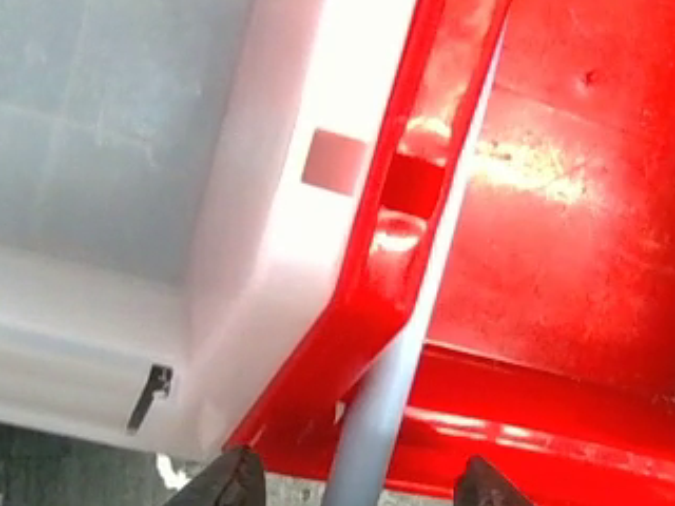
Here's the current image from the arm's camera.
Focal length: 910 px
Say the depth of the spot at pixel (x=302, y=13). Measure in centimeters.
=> It's 12.3 cm away.
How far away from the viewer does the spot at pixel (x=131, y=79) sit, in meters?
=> Somewhere near 0.178 m.
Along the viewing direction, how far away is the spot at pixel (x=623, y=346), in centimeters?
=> Looks like 20.7 cm.
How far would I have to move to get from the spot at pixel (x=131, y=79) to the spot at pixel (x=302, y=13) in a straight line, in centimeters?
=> About 6.6 cm, straight-line.
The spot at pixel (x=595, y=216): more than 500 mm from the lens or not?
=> no
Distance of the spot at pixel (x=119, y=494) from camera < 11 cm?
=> no
